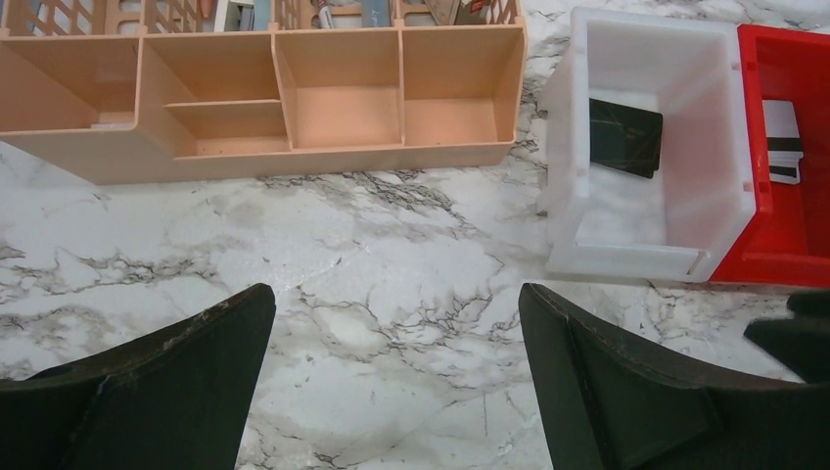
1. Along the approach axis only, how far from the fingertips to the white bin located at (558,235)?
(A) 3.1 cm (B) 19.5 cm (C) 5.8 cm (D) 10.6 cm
D
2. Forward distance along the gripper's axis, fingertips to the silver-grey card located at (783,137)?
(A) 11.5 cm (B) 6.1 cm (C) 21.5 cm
C
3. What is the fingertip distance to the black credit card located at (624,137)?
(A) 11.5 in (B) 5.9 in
A
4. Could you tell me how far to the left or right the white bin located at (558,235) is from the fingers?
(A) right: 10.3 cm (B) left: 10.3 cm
A
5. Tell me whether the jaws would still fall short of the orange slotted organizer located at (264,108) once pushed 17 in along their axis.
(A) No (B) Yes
A
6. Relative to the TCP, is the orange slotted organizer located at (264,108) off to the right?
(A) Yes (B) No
B
